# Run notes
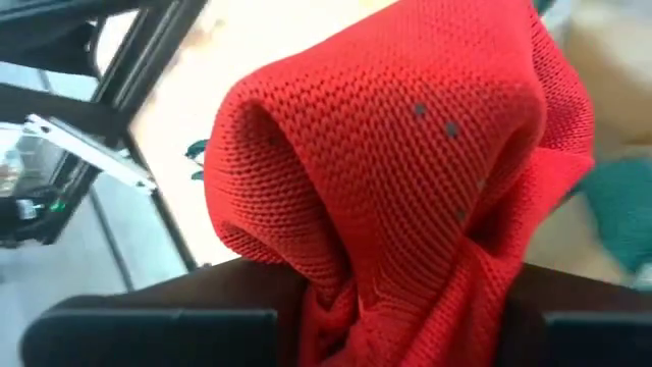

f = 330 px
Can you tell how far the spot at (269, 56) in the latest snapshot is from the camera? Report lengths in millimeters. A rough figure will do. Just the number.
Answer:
344
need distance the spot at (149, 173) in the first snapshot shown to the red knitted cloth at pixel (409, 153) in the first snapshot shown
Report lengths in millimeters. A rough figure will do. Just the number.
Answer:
461
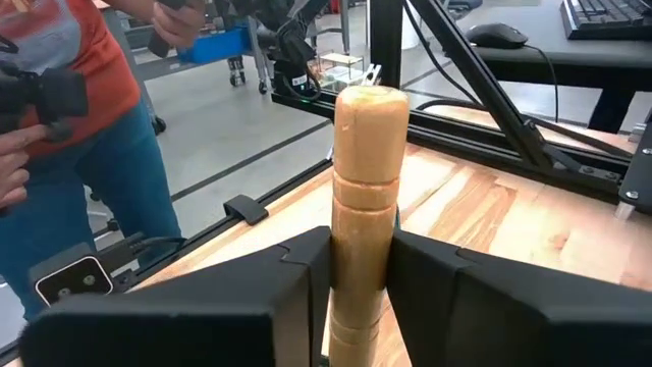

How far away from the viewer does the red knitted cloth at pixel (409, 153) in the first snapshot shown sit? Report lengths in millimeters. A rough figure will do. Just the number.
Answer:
57
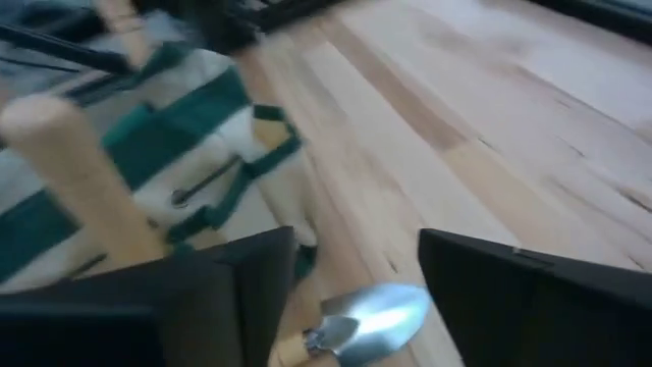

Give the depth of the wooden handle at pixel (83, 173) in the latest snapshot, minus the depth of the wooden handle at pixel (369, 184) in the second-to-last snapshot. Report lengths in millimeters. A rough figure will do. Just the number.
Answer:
27
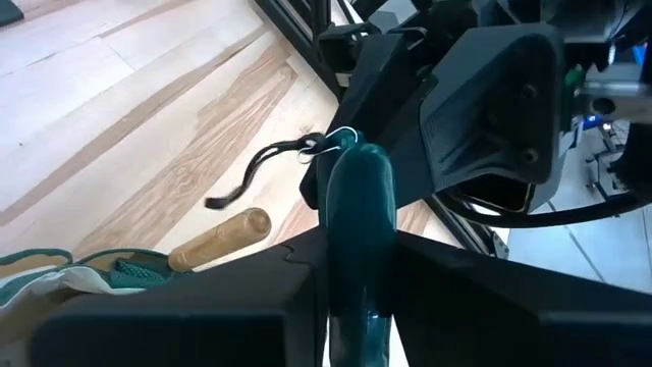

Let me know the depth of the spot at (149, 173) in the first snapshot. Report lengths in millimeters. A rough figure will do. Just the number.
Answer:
442
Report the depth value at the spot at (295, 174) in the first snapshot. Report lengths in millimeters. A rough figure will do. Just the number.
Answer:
62
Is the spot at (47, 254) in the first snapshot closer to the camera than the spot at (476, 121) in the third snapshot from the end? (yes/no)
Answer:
no
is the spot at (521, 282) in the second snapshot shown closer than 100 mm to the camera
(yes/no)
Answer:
yes
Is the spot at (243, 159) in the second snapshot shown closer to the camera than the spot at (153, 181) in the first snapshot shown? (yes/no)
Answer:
no
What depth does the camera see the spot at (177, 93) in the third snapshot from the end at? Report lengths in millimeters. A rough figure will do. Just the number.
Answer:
3599
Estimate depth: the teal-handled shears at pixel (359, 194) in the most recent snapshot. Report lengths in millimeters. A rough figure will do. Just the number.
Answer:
81
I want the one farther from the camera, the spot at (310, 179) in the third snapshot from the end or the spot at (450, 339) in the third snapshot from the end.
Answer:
spot at (310, 179) in the third snapshot from the end
